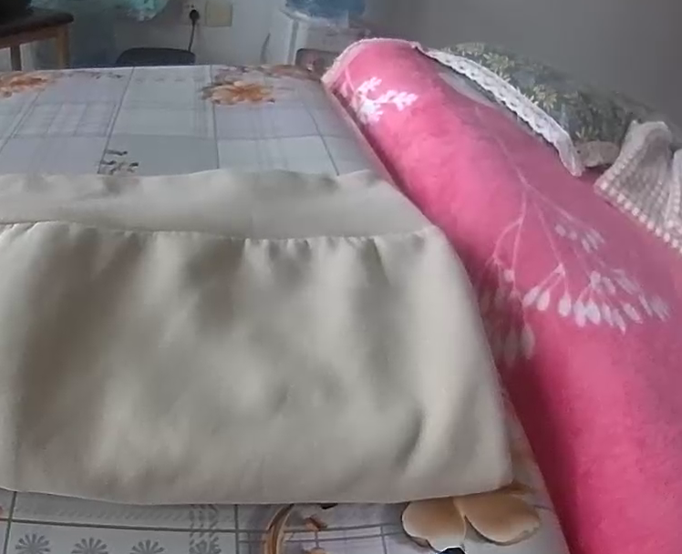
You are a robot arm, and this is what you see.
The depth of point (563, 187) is 0.538 m.
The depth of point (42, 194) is 0.319 m.
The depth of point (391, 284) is 0.323 m.
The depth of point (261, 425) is 0.233 m.
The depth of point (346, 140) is 0.545 m.
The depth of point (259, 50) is 1.893 m.
